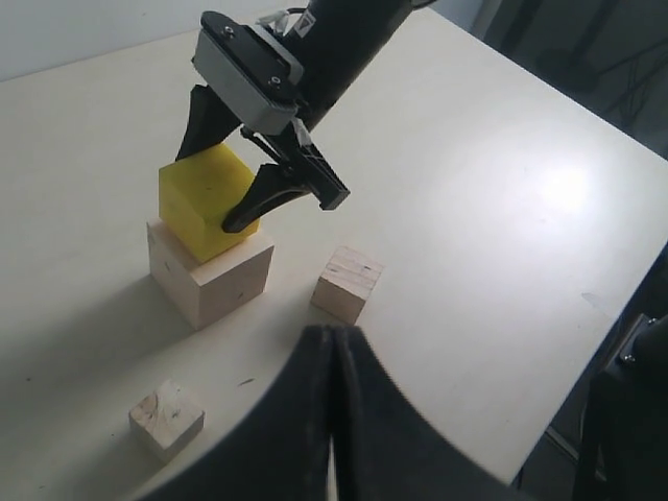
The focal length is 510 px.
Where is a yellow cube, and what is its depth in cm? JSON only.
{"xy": [210, 182], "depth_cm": 39.6}
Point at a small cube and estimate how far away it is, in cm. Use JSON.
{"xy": [165, 420], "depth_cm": 37.6}
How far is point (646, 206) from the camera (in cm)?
74.0
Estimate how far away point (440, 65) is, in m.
0.873
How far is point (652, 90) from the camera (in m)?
2.133
